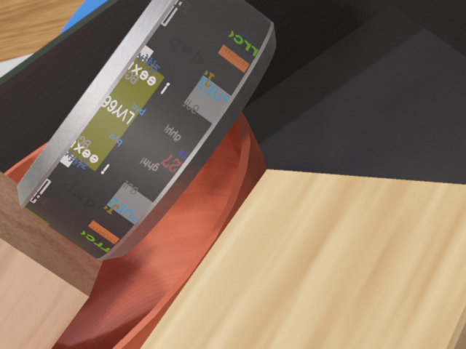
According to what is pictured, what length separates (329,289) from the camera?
0.190 m

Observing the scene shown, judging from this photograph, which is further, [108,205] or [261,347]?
[108,205]

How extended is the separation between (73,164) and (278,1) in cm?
20.2

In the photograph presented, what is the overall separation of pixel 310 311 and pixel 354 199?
0.103ft

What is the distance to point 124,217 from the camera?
0.274 meters

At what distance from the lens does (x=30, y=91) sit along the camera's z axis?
43.9 centimetres

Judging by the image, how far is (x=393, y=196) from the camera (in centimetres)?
20.6

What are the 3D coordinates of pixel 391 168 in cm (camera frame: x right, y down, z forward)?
(5.4, -0.2, 36.4)

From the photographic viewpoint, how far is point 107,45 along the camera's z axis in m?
0.438

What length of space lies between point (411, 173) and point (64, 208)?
12.9 centimetres

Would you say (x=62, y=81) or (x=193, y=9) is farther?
(x=62, y=81)

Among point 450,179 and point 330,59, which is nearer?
point 450,179

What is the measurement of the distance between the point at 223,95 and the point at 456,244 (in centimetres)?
9.5

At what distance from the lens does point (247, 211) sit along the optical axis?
8.49 inches

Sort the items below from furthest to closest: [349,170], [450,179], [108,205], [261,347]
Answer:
[349,170]
[450,179]
[108,205]
[261,347]

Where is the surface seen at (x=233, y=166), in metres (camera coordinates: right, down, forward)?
(0.000, -0.003, 0.353)

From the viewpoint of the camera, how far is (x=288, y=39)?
0.456 meters

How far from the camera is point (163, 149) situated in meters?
0.266

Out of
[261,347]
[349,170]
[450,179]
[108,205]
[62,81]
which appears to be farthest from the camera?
[62,81]

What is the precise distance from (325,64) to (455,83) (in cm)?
8.2

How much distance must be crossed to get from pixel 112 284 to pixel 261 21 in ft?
0.457

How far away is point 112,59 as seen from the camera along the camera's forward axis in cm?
26.5

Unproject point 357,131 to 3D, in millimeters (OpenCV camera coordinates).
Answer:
(46, -16, 395)
